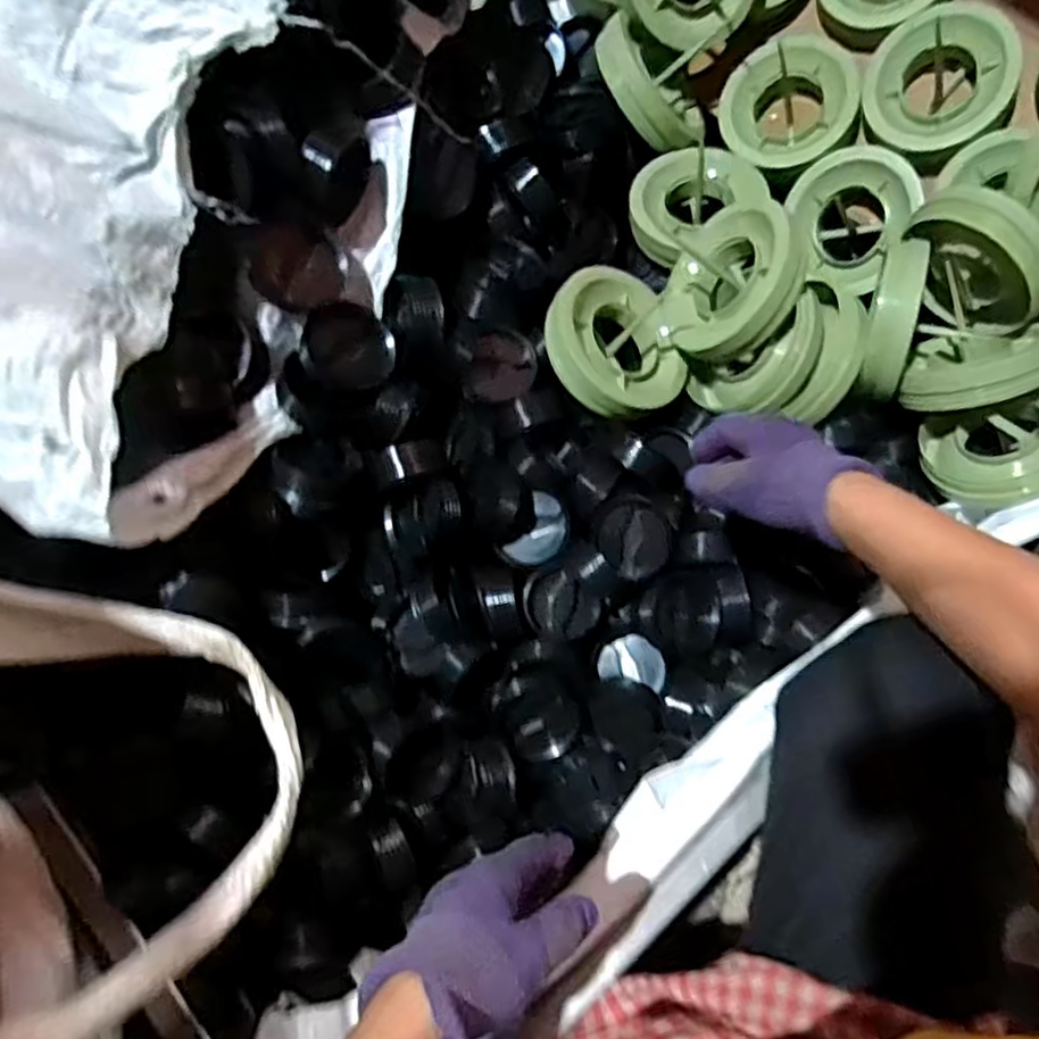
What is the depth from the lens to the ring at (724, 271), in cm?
65.2
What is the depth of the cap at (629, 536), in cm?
64.3
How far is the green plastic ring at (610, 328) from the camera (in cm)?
67.3
